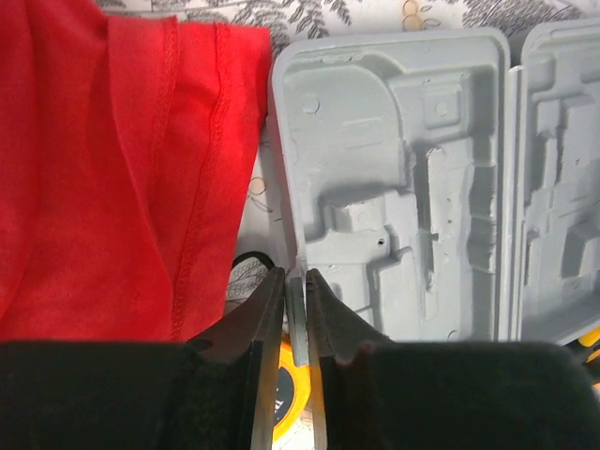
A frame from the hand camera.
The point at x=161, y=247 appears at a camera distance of 142 mm.
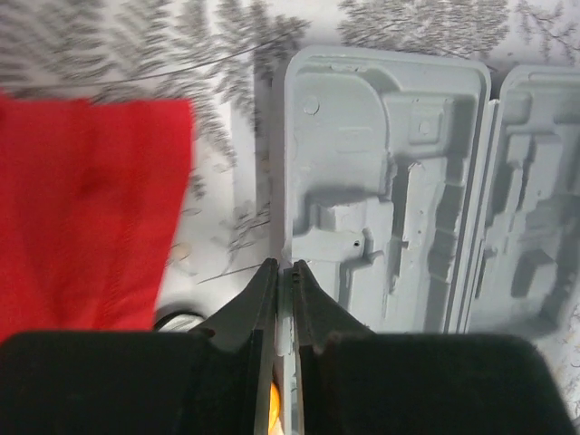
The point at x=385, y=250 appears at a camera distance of 205 mm.
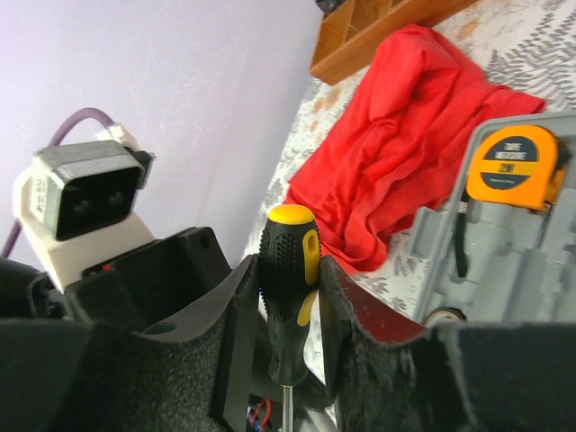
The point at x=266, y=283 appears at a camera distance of 141 mm.
